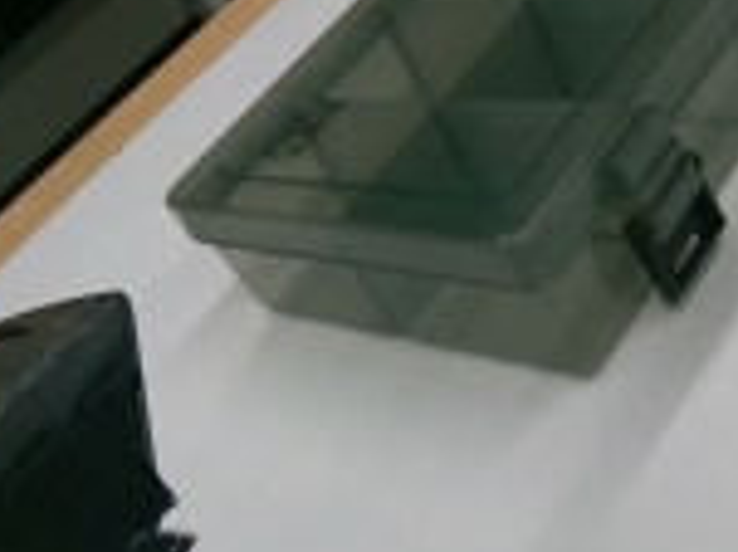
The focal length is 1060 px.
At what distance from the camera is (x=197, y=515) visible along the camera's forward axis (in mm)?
280

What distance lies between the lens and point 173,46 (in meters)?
2.004

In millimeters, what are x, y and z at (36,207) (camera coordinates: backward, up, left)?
(-541, 30, 155)

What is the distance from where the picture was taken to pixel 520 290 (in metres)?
0.225

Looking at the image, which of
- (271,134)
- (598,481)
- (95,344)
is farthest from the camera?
(271,134)

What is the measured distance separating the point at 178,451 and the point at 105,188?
0.191 meters

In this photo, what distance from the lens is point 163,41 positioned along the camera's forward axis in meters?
1.969

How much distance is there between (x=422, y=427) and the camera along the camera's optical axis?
0.262 m

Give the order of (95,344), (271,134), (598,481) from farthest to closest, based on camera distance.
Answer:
(271,134)
(598,481)
(95,344)

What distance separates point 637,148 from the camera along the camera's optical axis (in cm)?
23.1

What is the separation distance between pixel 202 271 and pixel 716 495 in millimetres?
218

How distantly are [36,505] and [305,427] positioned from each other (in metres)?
0.205

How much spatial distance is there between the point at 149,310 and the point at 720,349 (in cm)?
20.9

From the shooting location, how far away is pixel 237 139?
32.2 centimetres

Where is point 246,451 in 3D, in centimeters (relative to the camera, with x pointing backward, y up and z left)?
(-29.0, -4.8, 3.2)

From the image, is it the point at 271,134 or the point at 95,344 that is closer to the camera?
the point at 95,344

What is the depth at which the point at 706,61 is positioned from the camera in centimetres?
25.2

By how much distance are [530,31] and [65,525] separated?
0.816 ft

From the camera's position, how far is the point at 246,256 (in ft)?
1.003

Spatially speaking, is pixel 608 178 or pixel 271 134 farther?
pixel 271 134

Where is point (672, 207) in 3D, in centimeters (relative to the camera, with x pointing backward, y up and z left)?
(-23.5, 1.5, -6.9)

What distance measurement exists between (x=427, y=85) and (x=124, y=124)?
0.257 m

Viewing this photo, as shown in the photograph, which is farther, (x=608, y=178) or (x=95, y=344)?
(x=608, y=178)
